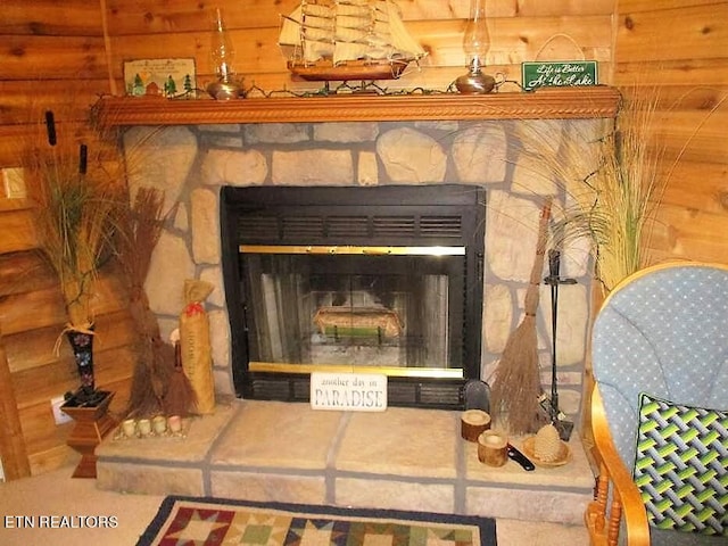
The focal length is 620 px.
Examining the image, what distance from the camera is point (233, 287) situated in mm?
2609

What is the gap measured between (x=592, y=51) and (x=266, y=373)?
1.82m

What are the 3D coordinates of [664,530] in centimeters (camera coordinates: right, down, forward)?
(75, 64, 153)

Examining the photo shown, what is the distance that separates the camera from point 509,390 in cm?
241

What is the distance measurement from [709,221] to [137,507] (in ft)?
7.26

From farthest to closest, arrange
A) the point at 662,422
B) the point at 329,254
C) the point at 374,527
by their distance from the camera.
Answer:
the point at 329,254, the point at 374,527, the point at 662,422

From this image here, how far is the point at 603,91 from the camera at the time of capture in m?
2.03

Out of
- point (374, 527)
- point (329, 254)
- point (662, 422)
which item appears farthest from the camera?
point (329, 254)

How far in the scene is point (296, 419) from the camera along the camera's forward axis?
2.55 metres

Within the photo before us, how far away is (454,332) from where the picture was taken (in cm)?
255

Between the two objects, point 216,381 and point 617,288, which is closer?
point 617,288

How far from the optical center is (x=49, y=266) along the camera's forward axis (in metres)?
2.42

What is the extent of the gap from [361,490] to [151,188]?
1468 millimetres

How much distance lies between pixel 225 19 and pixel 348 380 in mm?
1517

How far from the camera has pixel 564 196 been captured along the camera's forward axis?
2295mm

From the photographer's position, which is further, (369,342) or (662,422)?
(369,342)

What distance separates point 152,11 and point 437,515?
7.19 feet

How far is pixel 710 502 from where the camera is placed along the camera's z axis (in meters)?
1.53

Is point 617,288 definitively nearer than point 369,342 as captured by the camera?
Yes

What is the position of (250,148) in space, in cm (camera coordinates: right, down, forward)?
(-45, -50, 246)

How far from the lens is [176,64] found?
2445 millimetres

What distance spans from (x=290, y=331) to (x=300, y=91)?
101cm

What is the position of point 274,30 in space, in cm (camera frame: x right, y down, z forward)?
(-34, -93, 236)
